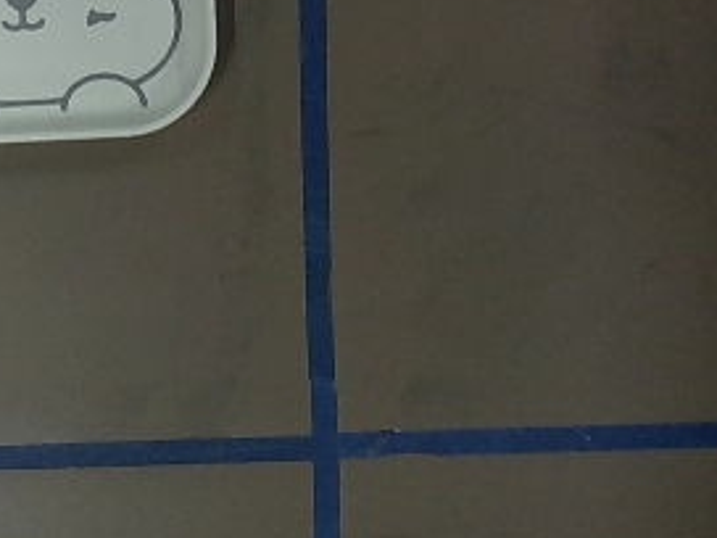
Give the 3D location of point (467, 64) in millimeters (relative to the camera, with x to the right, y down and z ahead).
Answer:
(40, -76, 466)

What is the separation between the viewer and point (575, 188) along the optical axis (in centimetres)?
47.6

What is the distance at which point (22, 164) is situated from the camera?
44.9 centimetres

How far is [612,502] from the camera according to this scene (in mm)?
491

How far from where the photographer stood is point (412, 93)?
465 millimetres

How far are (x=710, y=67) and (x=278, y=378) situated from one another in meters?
0.20

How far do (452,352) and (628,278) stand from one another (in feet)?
0.23

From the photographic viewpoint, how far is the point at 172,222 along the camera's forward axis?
45.8 centimetres

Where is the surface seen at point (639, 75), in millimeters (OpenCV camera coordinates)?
(102, -72, 474)

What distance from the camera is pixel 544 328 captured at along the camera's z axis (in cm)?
48.1

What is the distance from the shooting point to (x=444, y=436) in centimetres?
48.0

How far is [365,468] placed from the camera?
0.48m

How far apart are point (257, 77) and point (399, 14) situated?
0.188 feet

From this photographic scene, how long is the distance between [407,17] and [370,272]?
3.78 inches

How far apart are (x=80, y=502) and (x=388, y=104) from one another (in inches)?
7.55

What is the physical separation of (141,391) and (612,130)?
0.663 ft

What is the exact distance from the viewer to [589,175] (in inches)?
18.75

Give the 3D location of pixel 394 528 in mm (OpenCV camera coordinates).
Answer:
(13, 101, 482)
